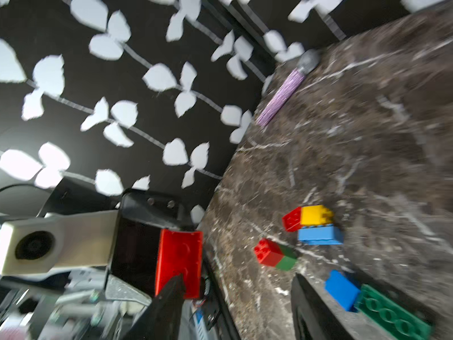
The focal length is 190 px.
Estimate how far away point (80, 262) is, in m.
0.166
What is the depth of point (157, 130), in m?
0.704
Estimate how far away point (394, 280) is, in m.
0.249
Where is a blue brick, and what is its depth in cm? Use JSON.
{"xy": [341, 288], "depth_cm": 26.6}
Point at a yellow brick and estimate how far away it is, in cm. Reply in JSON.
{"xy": [316, 215], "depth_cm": 33.8}
